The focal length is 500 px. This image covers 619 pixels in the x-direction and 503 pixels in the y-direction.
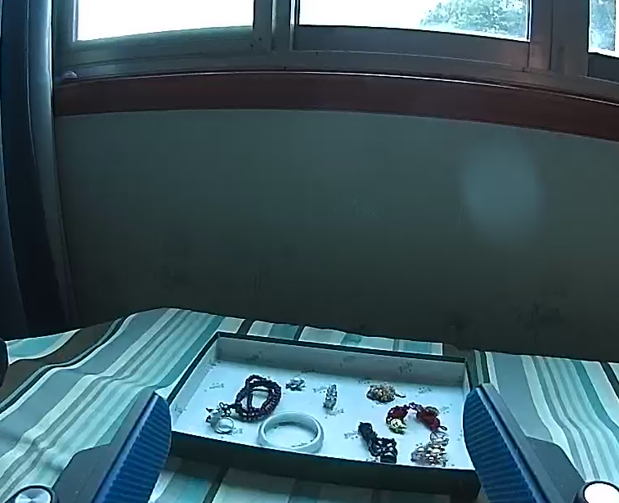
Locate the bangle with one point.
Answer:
(292, 429)

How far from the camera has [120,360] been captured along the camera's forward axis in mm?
653

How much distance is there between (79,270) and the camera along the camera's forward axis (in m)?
1.093

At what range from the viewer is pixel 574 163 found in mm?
810

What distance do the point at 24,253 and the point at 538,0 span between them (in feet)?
3.882

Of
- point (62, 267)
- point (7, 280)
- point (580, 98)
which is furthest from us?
point (62, 267)

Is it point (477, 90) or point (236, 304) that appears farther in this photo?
point (236, 304)

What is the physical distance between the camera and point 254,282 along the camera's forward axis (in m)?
1.012

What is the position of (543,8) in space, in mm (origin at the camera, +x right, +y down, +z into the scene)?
(467, -495, 847)

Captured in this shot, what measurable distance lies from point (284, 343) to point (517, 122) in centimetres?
55.2

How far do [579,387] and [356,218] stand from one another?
1.633 ft

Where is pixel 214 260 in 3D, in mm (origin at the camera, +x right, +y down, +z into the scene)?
(-194, 18, 1013)

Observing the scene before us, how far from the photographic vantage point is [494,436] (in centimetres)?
9.9

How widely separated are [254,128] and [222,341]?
439 mm

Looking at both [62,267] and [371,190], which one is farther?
[62,267]

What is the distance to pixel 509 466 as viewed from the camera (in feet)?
0.294

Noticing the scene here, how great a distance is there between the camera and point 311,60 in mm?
911

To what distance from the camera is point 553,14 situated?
84.1cm
